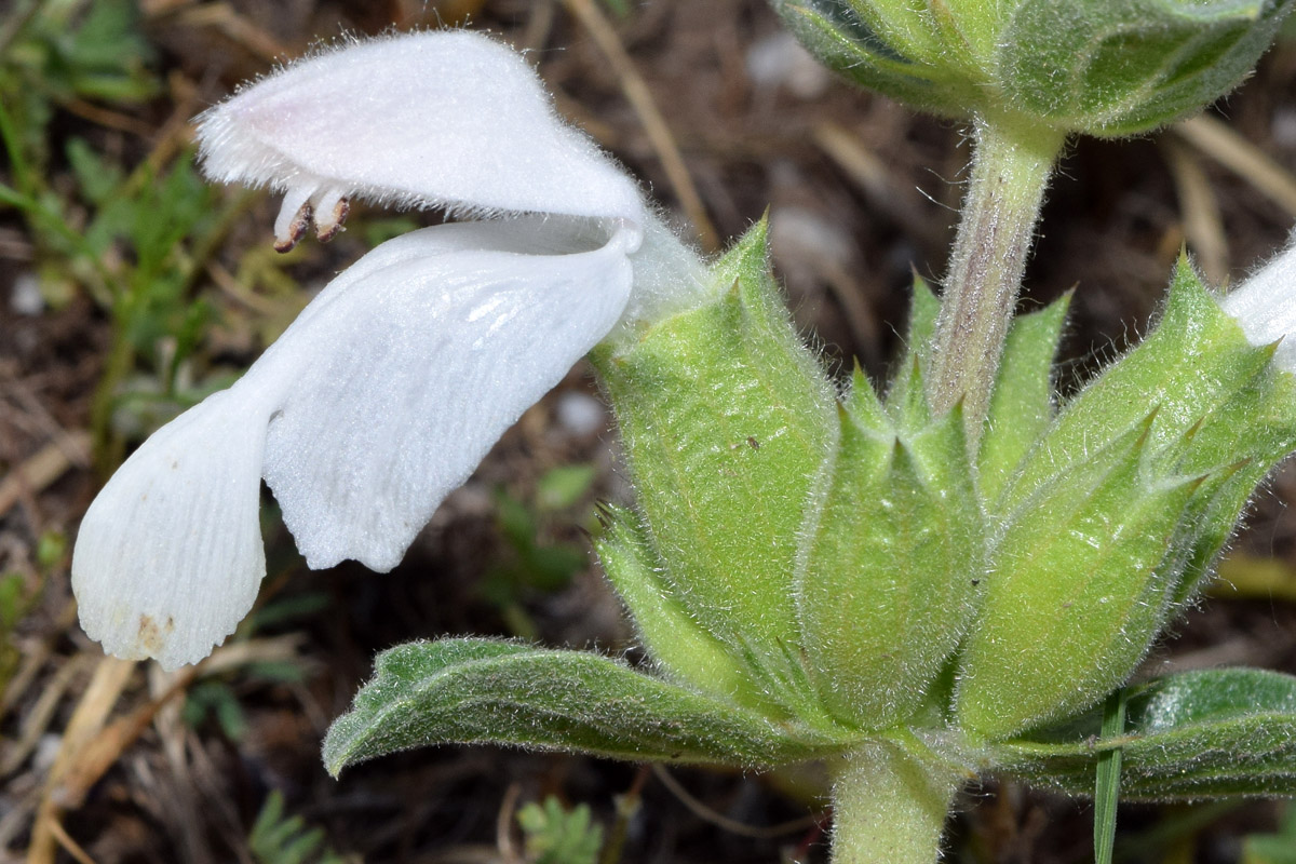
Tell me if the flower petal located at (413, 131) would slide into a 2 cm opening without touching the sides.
Yes
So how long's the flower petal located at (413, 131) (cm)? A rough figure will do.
2 cm
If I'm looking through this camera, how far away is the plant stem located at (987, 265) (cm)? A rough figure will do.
12 cm
